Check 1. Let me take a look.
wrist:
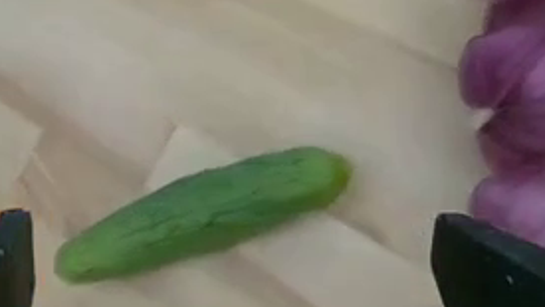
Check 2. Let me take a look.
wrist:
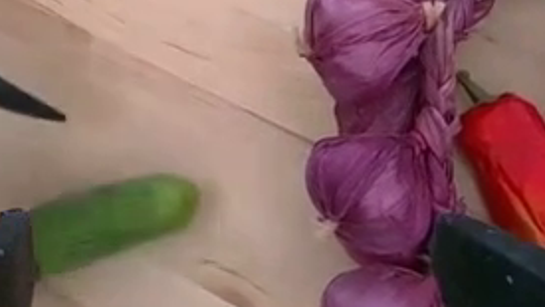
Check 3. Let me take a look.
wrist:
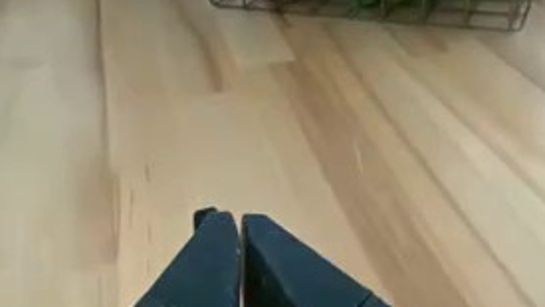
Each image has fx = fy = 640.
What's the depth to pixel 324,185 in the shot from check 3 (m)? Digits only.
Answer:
0.338
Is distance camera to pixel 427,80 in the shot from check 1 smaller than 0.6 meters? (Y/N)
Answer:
Y
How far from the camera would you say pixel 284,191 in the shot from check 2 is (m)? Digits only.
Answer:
0.330
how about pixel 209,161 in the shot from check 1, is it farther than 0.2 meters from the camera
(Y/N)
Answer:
Y
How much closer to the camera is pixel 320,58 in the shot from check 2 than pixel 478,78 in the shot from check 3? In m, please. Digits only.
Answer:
0.156
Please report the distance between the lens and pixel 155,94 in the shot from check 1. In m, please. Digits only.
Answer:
0.366
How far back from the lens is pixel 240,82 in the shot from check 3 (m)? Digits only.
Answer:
0.435
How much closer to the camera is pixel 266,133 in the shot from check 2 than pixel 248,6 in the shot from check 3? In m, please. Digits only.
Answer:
0.206
